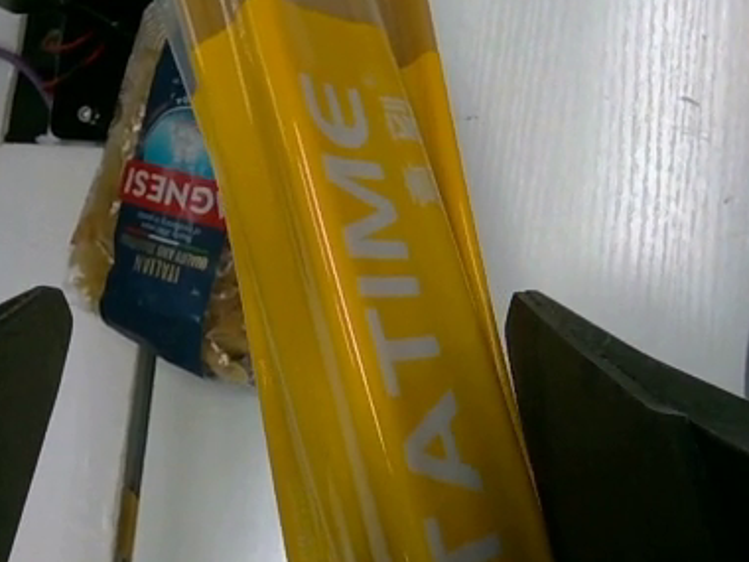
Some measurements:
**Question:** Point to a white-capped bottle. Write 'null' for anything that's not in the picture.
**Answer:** null

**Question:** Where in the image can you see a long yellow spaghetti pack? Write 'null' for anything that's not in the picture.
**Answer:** x=357, y=231

